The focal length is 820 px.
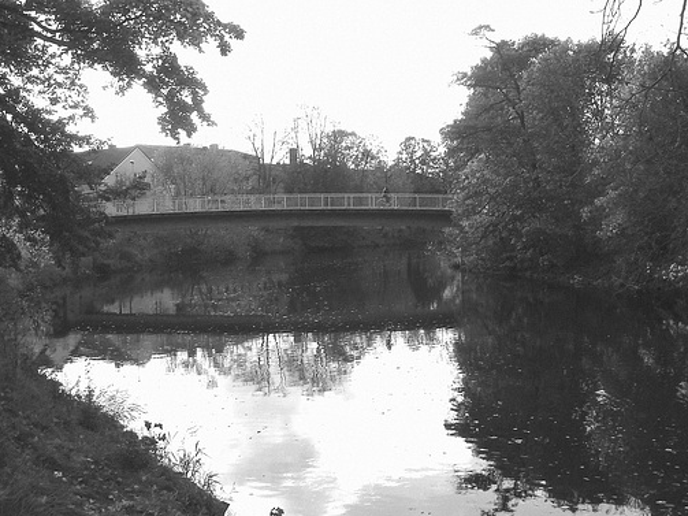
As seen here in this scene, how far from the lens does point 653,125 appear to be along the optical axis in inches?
265

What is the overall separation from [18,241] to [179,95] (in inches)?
537

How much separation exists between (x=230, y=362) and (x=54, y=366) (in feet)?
14.8

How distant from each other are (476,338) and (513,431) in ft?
37.8

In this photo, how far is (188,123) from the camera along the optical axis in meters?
13.7

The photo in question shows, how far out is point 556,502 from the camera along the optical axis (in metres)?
10.8

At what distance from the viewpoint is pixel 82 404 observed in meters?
12.8

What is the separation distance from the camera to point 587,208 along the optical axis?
3315cm

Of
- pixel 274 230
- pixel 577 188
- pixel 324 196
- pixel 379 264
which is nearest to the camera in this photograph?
pixel 577 188

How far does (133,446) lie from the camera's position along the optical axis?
10881mm

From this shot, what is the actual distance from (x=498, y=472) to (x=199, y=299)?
29.5 m

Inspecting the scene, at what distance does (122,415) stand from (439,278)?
37.1 meters

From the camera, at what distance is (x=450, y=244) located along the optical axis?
4891cm

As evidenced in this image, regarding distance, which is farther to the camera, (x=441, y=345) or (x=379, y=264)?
(x=379, y=264)

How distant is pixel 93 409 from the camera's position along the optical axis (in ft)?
41.9

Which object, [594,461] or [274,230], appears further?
[274,230]

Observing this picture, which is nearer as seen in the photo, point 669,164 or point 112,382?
point 112,382

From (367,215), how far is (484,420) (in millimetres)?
34561

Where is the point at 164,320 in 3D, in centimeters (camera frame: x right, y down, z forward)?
(-692, 244, 3198)

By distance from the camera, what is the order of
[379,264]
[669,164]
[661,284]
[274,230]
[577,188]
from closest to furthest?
[669,164] → [661,284] → [577,188] → [379,264] → [274,230]

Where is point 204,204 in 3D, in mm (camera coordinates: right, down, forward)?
(-8288, -3163, 49325)

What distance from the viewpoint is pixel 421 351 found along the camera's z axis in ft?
79.2

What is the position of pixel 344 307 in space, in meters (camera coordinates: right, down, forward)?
(0.00, 2.10, 35.01)
